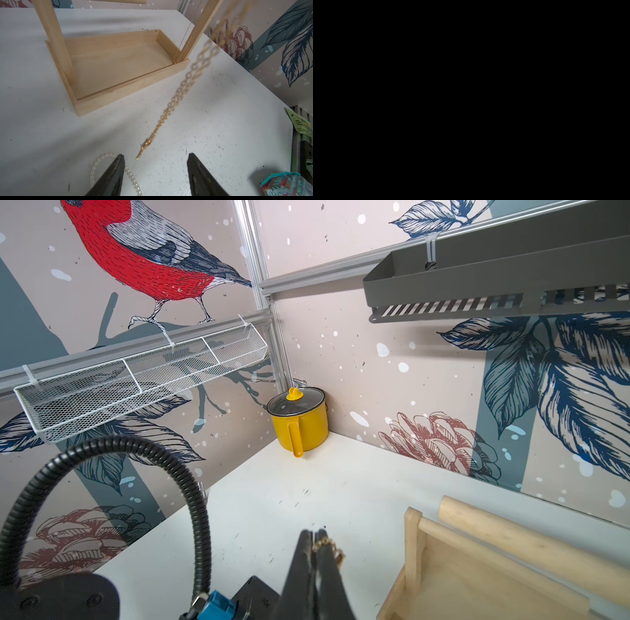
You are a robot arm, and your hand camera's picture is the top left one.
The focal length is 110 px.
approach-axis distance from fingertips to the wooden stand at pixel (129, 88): 14.5 cm
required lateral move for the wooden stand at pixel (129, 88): left
